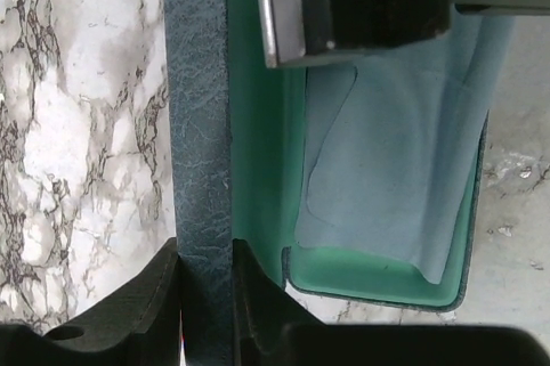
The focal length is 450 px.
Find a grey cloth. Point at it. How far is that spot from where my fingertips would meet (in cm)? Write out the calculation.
Where the fingertips would meet: pixel (209, 249), depth ≈ 14.9 cm
Grey cloth: pixel (394, 118), depth ≈ 16.4 cm
Forward = object depth - fingertip depth = 16.4 - 14.9 = 1.5 cm
Right of the fingertips ≈ 6.7 cm
Down from the fingertips ≈ -4.6 cm
Straight-line distance = sqrt(forward^2 + right^2 + down^2) = sqrt(1.5^2 + 6.7^2 + (-4.6)^2) = 8.3 cm
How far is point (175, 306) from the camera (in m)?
0.103
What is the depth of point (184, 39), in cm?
10.4
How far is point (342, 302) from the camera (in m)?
0.207
